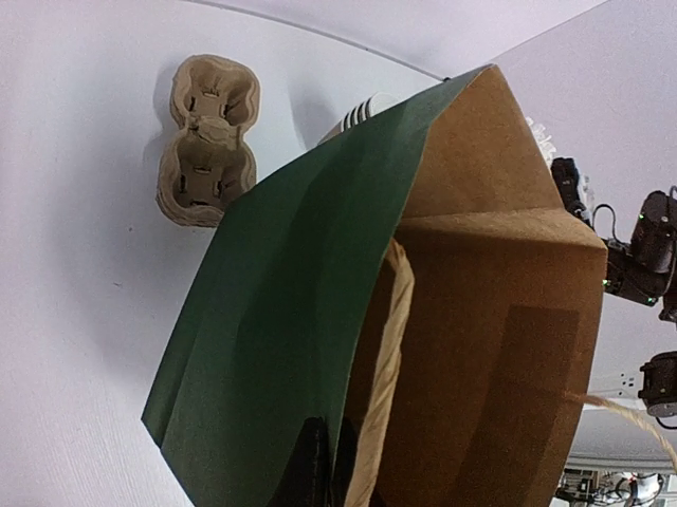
Depth check: which is nearer the camera, the point at (x=551, y=120) or the point at (x=322, y=483)?
A) the point at (x=322, y=483)
B) the point at (x=551, y=120)
-> A
Camera distance of the point at (x=181, y=111)?
A) 16.1 cm
B) 35.0 cm
-> B
Depth check: is the point at (x=149, y=32) in front of the point at (x=600, y=145) from the camera's point of view?
A) No
B) Yes
-> B
